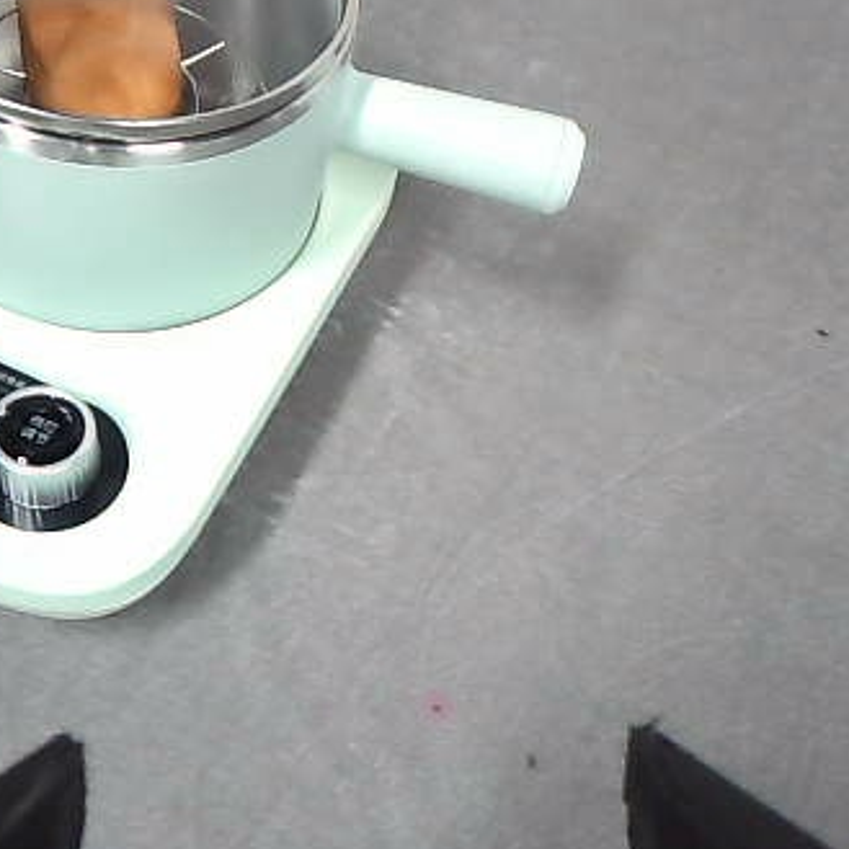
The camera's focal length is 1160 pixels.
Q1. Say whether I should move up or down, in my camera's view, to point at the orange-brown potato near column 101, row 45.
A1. It has to go up to point at the orange-brown potato near column 101, row 45.

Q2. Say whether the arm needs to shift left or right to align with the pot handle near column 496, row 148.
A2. Right, judging by the image.

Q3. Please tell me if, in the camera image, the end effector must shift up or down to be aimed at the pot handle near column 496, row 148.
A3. Up, toward the pot handle near column 496, row 148.

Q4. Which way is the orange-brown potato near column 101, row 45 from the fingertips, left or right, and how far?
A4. My estimate is 0.078 meters to the left.

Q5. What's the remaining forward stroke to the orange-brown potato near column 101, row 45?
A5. Around 0.279 meters to go.

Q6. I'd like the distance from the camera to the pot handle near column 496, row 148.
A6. Its depth is about 0.383 meters.

